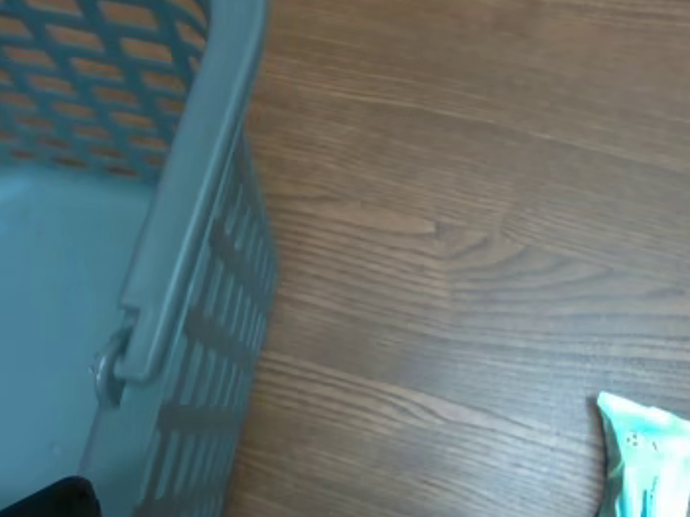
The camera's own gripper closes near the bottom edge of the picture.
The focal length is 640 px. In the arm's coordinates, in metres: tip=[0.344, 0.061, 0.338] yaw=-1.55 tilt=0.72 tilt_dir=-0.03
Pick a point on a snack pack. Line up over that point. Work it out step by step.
Snack pack: at (667, 446)
Where the gripper would land: (403, 474)
Gap right in the picture ≈ 0.171 m
Gap up in the picture ≈ 0.018 m
Picture right, in the arm's axes = (cos(yaw), sin(yaw)) = (cos(-1.55), sin(-1.55)) = (0.021, -1.000)
Picture up, in the arm's axes = (-sin(yaw), cos(yaw)) = (1.000, 0.021)
Move = gap right × picture right + gap up × picture up = 0.171 × (0.021, -1.000) + 0.018 × (1.000, 0.021) = (0.022, -0.171) m
New position = tip + move = (0.344, 0.061) + (0.022, -0.171) = (0.366, -0.110) m
Distance to move = √(0.022² + (-0.171)²) = 0.172 m
Lined up to begin with (within 0.02 m)? 0.172 ≥ 0.02, so no
